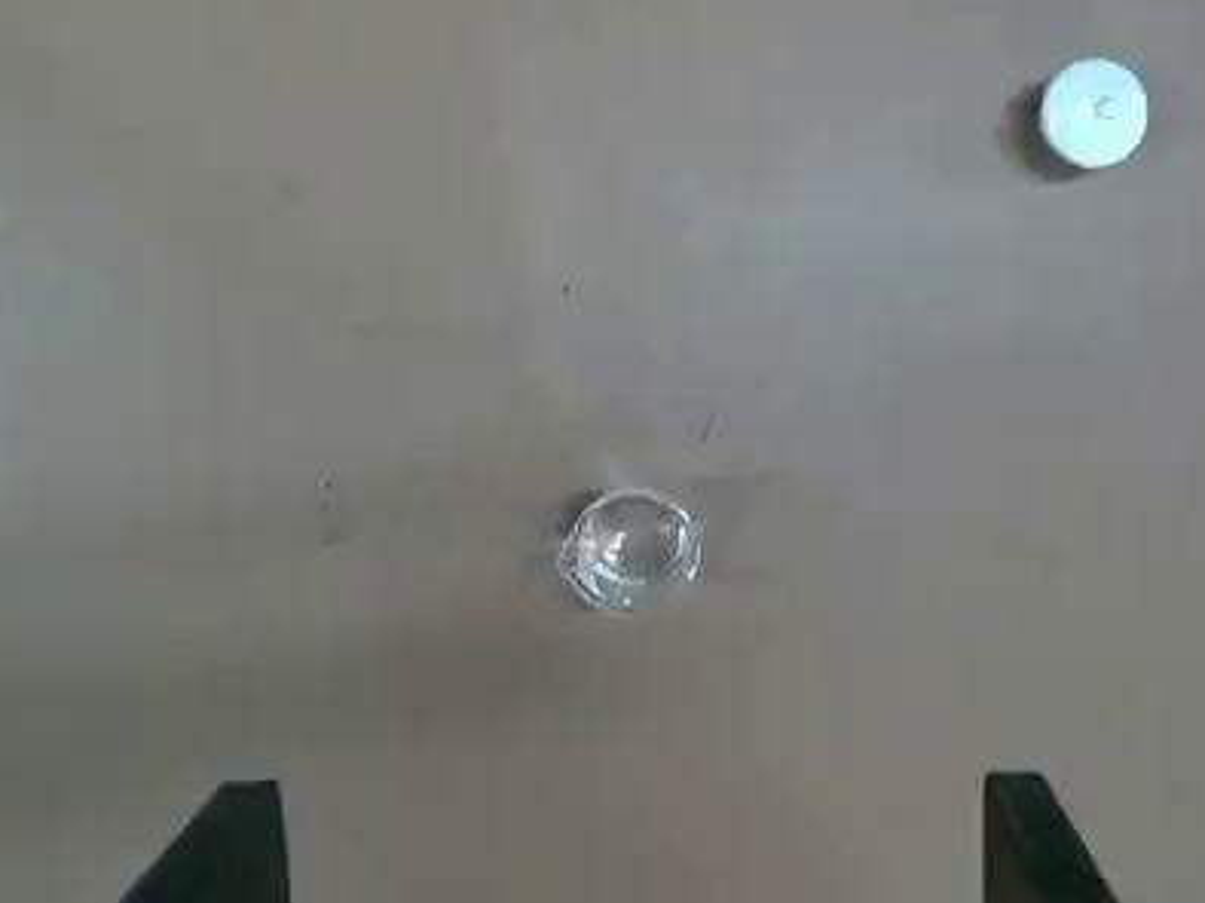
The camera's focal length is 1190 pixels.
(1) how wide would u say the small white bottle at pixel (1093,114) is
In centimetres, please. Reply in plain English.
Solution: The span of the small white bottle at pixel (1093,114) from edge to edge is 5.4cm.
